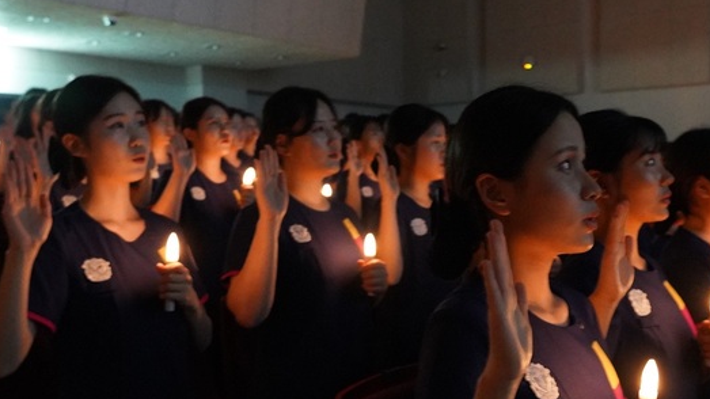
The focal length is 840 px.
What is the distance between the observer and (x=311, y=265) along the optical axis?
99.9 inches

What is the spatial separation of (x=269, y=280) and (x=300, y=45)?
866 centimetres

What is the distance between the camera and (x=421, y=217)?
340cm

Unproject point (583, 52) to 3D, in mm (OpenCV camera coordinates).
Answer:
(3476, -2239, 12799)

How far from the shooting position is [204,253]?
3.97m

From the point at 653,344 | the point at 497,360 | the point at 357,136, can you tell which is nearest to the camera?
the point at 497,360

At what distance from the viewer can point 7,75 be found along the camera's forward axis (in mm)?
10315

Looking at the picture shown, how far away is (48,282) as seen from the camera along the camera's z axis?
72.6 inches

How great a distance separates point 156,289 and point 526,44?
484 inches

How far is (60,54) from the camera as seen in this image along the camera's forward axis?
10944 mm

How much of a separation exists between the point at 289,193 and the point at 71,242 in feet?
3.02

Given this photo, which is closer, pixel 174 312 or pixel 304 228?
pixel 174 312

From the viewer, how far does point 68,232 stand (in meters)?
1.97

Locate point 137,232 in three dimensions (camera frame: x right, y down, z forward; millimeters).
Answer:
(-536, 83, 2093)

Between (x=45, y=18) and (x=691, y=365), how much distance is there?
7960 millimetres

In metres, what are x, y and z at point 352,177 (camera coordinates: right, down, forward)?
(-0.01, -0.10, 3.85)

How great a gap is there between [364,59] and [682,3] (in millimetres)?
5300

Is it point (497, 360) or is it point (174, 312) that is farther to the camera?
point (174, 312)

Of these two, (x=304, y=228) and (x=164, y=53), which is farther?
(x=164, y=53)

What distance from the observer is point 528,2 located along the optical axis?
13.5 m

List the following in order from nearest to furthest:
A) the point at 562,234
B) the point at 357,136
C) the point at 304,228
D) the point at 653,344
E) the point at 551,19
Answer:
1. the point at 562,234
2. the point at 653,344
3. the point at 304,228
4. the point at 357,136
5. the point at 551,19

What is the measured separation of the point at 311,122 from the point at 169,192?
94 cm

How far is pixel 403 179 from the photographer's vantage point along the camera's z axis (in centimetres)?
358
